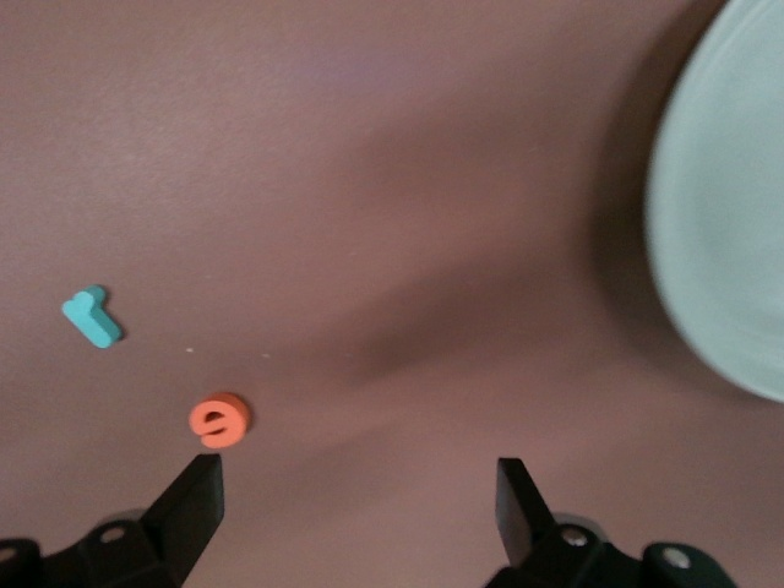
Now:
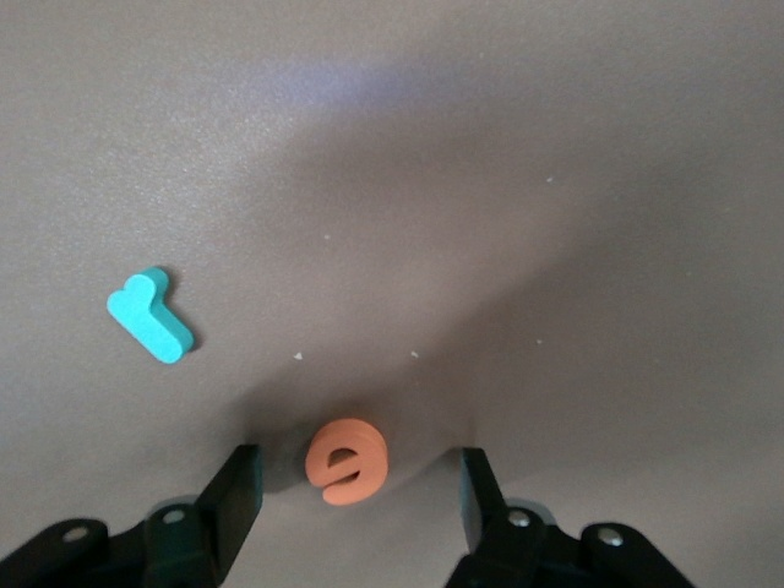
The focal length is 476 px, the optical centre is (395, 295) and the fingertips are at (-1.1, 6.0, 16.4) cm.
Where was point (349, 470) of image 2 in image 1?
[219, 426]
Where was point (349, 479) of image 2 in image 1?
[219, 432]
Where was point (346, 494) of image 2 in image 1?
[217, 441]
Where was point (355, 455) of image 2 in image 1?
[223, 416]
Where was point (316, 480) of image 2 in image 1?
[197, 430]
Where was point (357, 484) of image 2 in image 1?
[225, 435]
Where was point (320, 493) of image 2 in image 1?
[200, 438]
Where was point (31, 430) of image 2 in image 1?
[9, 381]
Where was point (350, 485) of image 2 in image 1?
[220, 436]
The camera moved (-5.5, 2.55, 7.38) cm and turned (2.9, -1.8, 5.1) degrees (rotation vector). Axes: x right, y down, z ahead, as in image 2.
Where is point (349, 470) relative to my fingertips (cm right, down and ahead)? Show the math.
In image 1: (219, 426)
Lens distortion: small
Without the rotation = (219, 426) rotated by (-2.9, 1.8, -5.1) degrees = (247, 465)
Shift in x = 247 - 349 = -102 px
Pixels from centre = 247 - 395 = -148 px
Depth = (focal length * move right - pixels from centre * move ahead) / shift = (476 * (-5.5) - (-148) * 7.38) / (-102) = (-2618 - (-1092.24)) / (-102) = -1525.76 / (-102) = 15.0 cm
Right of the camera = (x - centre x) * depth / focal length = (349 - 395) * 15.0 / 476 = -1.4 cm
Down from the camera = (y - centre y) * depth / focal length = (470 - 295) * 15.0 / 476 = 5.5 cm
From the fingertips = (right, down, depth) - fingertips = (-1.4, 5.5, 15.0) - (-1.1, 6.0, 16.4) = (-0.3, -0.5, -1.4) cm
Between the fingers? yes
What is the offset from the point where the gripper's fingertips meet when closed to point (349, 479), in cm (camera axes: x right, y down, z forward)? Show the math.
In image 1: (219, 432)
Lens distortion: small
Without the rotation = (219, 432) rotated by (-2.9, 1.8, -5.1) degrees = (247, 471)
Shift in x = 247 - 349 = -102 px
Pixels from centre = 247 - 395 = -148 px
Depth = (focal length * move right - pixels from centre * move ahead) / shift = (476 * (-5.5) - (-148) * 7.38) / (-102) = (-2618 - (-1092.24)) / (-102) = -1525.76 / (-102) = 15.0 cm
Right of the camera = (x - centre x) * depth / focal length = (349 - 395) * 15.0 / 476 = -1.4 cm
Down from the camera = (y - centre y) * depth / focal length = (479 - 295) * 15.0 / 476 = 5.8 cm
From the fingertips = (right, down, depth) - fingertips = (-1.4, 5.8, 15.0) - (-1.1, 6.0, 16.4) = (-0.3, -0.2, -1.4) cm
Between the fingers? yes
